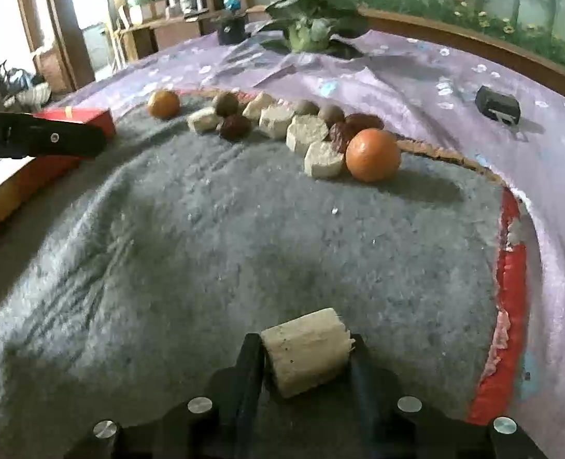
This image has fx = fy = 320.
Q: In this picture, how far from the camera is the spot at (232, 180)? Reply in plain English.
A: Seen from the camera, the spot at (232, 180) lies at a depth of 8.5 inches.
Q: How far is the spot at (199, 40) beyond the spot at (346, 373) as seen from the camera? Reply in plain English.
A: The depth gap between the spot at (346, 373) and the farther spot at (199, 40) is 20.0 inches.
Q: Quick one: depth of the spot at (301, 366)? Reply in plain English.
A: The spot at (301, 366) sits 3.8 inches from the camera.
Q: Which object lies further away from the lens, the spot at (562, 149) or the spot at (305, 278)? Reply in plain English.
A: Of the two, the spot at (562, 149) and the spot at (305, 278), the farther is the spot at (562, 149).
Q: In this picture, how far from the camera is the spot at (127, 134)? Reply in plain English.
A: The estimated depth of the spot at (127, 134) from the camera is 11.5 inches.
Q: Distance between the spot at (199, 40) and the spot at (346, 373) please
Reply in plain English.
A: Taking depth into account, the spot at (199, 40) and the spot at (346, 373) are 28.8 inches apart.
